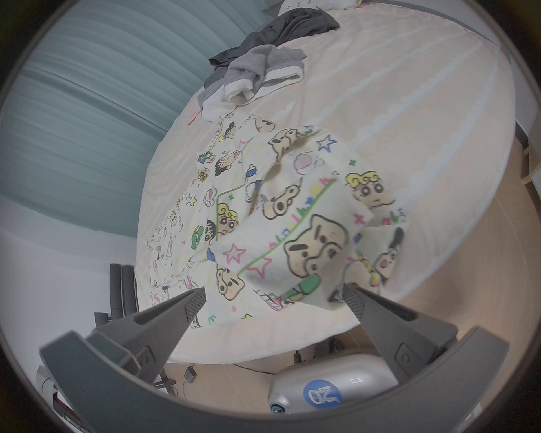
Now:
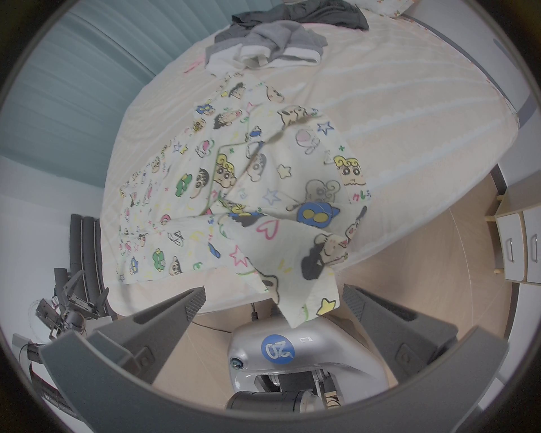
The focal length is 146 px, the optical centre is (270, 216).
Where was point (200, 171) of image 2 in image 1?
[207, 222]
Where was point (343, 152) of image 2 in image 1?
[355, 167]
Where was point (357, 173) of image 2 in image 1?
[381, 190]
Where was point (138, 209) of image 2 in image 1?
[163, 262]
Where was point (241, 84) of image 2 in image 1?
[232, 124]
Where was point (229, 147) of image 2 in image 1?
[229, 193]
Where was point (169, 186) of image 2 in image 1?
[185, 239]
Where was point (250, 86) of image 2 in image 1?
[239, 124]
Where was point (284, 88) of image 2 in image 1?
[274, 114]
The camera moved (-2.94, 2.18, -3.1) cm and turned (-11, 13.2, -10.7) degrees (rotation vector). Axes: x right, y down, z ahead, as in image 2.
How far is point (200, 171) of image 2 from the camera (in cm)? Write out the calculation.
In image 1: (207, 222)
Lens distortion: too large to triangulate
Depth by eye ≈ 22.4 cm
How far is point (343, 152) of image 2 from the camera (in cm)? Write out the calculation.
In image 1: (355, 167)
Lens distortion: too large to triangulate
Depth by eye ≈ 16.8 cm
